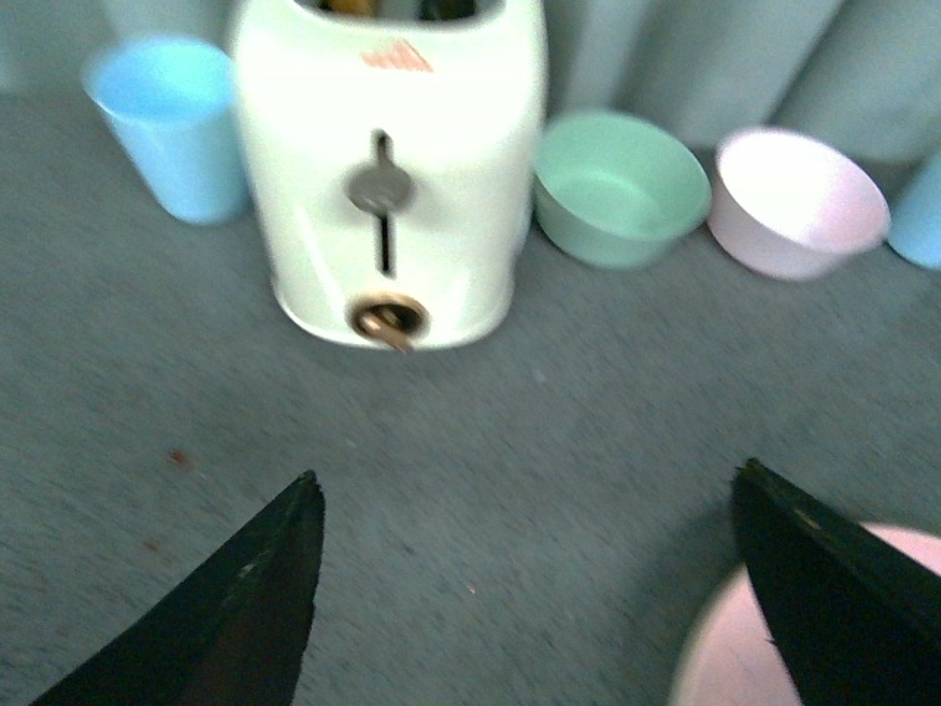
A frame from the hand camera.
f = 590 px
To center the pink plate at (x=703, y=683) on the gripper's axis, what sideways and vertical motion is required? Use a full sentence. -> In its own frame, the gripper should go toward the pink plate by 9.0cm to the right and 17.3cm down.
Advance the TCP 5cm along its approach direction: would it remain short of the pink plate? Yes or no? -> yes
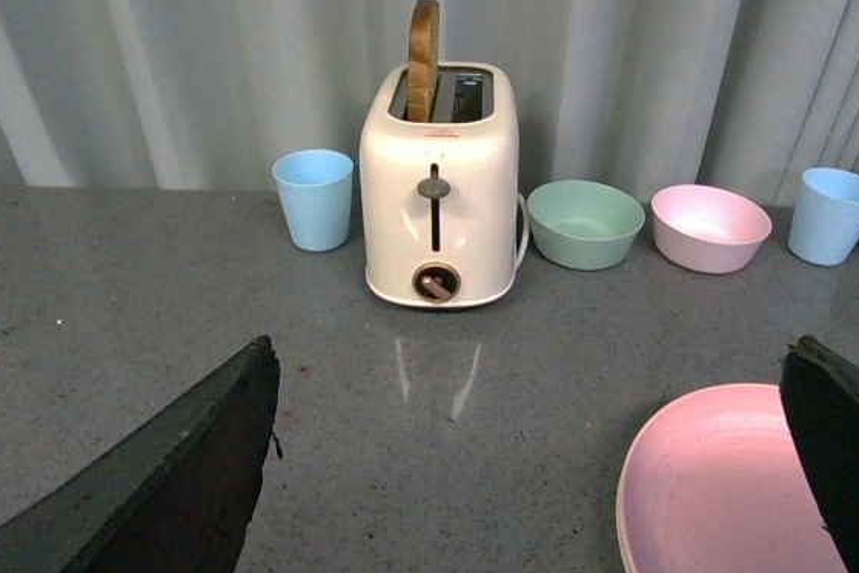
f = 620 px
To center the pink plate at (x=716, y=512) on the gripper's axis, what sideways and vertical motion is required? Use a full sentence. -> In its own frame, the gripper should go toward the pink plate at (x=716, y=512) by 14.3cm to the right and 27.3cm down.
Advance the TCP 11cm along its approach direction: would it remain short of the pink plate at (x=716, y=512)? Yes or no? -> yes
